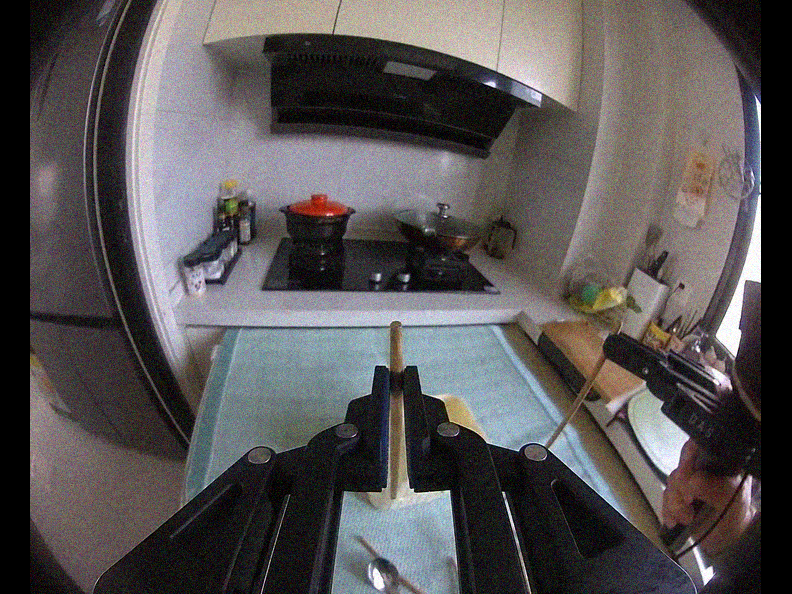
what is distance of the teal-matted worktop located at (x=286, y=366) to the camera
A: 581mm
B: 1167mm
A

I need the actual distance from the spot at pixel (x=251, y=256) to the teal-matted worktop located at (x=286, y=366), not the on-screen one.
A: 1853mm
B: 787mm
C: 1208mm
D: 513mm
D

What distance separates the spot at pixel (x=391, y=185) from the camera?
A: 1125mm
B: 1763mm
A

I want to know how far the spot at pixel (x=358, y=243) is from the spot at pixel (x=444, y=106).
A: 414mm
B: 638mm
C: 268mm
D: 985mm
B

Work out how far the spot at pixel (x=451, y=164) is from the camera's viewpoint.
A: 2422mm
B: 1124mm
B

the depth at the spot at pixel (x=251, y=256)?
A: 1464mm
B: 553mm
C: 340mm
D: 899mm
D

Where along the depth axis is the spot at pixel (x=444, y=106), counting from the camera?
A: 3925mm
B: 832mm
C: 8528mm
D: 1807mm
B

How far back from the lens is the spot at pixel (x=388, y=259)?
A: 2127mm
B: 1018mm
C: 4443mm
B

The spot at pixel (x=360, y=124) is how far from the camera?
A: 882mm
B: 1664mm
A

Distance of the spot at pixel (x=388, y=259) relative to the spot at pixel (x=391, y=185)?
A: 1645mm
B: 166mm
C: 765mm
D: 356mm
D

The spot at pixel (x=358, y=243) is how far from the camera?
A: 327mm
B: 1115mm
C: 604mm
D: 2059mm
B

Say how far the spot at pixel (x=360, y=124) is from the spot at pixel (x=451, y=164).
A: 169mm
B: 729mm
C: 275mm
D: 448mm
D

